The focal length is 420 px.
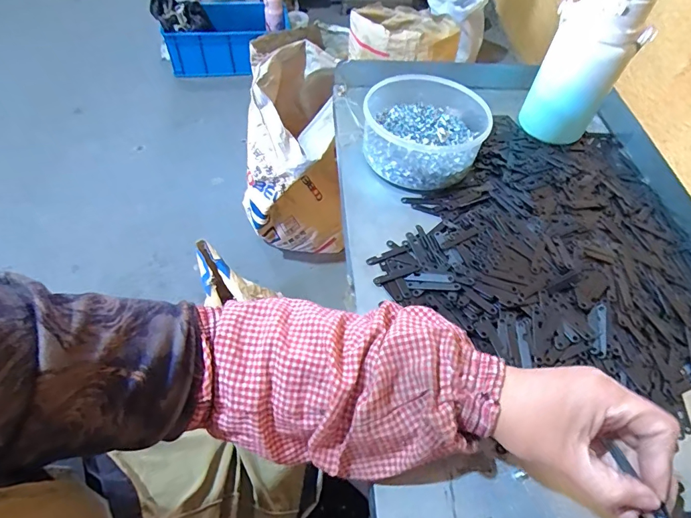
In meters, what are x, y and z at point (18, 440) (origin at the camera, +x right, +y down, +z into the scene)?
(-0.167, 0.093, 0.213)

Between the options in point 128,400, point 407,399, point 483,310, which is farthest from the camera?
point 483,310

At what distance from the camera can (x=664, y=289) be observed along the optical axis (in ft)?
1.395

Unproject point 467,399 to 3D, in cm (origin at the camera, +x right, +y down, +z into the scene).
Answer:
(8.3, 9.6, 28.4)

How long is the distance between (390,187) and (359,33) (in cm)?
90.5

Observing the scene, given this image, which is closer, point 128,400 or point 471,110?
point 128,400

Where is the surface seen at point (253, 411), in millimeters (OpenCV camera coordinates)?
(-66, 110, 300)

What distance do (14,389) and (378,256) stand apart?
1.026ft

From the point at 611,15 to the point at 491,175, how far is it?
20.2cm

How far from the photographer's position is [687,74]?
4.189 ft

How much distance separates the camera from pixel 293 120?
3.964ft

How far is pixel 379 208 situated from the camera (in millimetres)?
485

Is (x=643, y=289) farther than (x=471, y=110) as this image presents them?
No

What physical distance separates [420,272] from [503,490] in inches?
7.92

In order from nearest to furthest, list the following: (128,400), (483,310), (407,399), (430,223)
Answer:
(128,400), (407,399), (483,310), (430,223)

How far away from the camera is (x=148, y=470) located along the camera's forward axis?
0.466 meters

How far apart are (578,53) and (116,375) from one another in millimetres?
572

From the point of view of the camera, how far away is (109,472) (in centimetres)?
43.2

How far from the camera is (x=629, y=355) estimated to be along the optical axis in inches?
14.94

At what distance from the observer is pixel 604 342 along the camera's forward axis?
0.379 m

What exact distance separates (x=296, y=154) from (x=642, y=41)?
72.0cm

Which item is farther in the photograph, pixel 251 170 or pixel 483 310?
pixel 251 170

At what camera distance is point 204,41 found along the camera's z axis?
2060 millimetres
